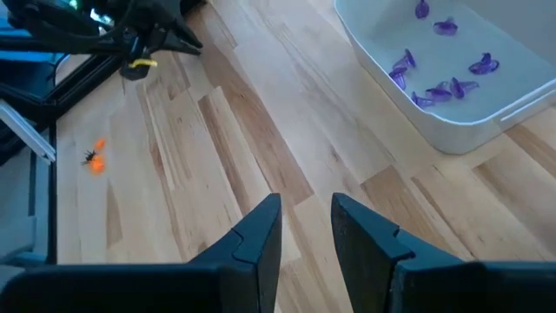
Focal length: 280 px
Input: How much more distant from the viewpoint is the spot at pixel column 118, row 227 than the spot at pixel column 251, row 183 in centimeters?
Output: 6.3 centimetres
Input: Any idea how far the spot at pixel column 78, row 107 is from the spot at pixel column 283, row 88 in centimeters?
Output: 46.7 centimetres
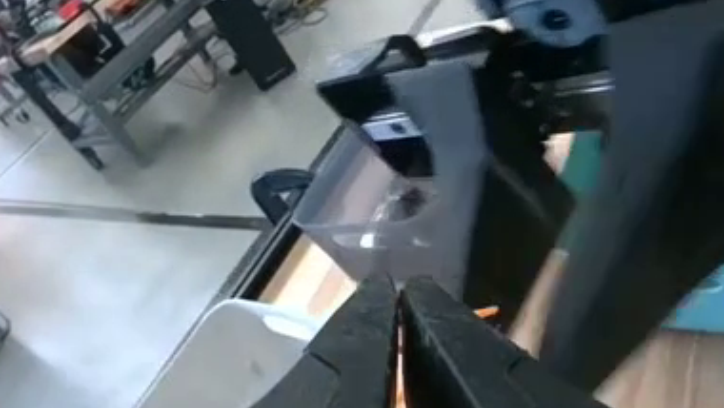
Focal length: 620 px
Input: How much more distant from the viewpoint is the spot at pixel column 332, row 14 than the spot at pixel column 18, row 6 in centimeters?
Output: 62.0 centimetres
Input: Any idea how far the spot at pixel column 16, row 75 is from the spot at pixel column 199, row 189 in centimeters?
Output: 135.8 centimetres
